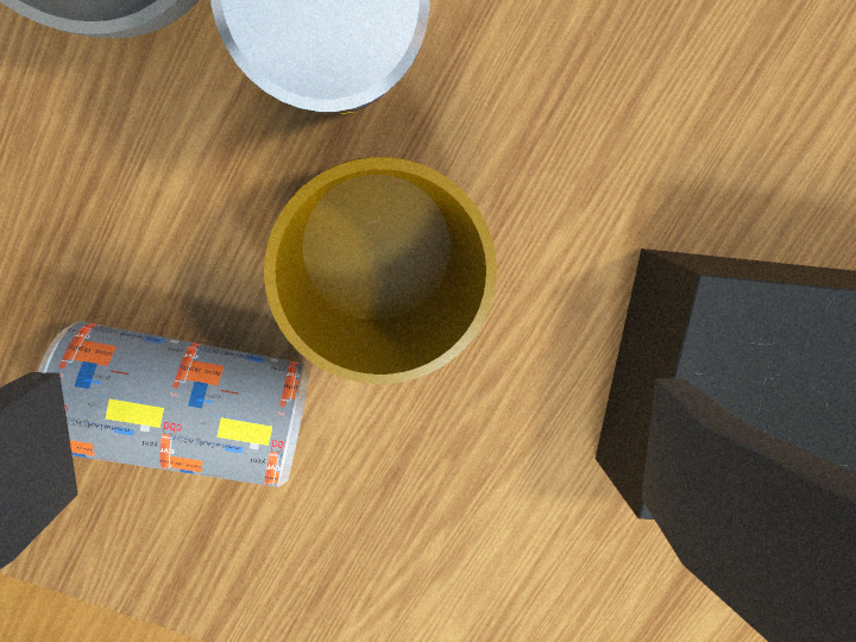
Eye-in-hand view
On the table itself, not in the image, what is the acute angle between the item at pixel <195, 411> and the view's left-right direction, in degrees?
about 14°
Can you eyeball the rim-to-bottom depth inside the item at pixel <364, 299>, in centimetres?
about 6.4cm
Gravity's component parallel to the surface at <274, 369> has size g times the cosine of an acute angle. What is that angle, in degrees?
about 10°
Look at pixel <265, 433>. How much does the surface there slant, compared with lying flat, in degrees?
about 16°
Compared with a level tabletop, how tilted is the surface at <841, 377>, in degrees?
about 0°
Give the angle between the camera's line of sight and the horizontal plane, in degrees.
about 71°
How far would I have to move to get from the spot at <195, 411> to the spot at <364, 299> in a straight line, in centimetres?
about 10.8cm
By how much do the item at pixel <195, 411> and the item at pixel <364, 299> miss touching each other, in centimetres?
about 1.9cm
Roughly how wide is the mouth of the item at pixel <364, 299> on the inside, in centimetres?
about 9.5cm
